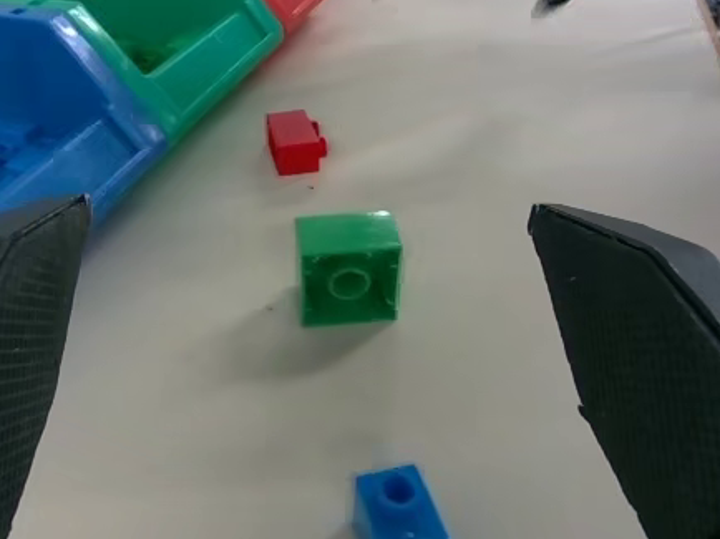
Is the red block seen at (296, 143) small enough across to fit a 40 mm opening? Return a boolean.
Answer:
true
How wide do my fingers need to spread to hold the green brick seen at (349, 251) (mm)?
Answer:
31 mm
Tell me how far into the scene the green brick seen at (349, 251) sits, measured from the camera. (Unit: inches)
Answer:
7.9 in
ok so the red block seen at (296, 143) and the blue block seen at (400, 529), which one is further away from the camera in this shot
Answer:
the red block
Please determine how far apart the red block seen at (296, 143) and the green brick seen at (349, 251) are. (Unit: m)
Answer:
0.095 m
